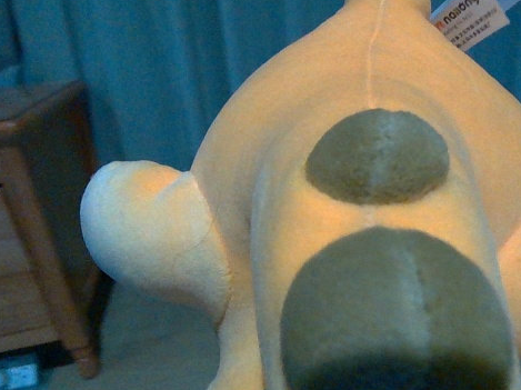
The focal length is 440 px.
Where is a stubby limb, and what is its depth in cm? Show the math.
Position in the image: (147, 221)
Edges: (139, 287), (188, 171)
Size in the image = √((188 − 139)² + (287 − 171)²) = 126 px
Real size ≈ 3.7 cm
Distance = focal length × real size / size in the image = 440 × 3.7 / 126 = 12.9 cm
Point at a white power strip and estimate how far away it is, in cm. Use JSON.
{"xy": [4, 376], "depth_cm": 82.1}
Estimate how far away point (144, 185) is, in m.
0.130
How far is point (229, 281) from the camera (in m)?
0.119
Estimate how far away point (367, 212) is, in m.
0.063
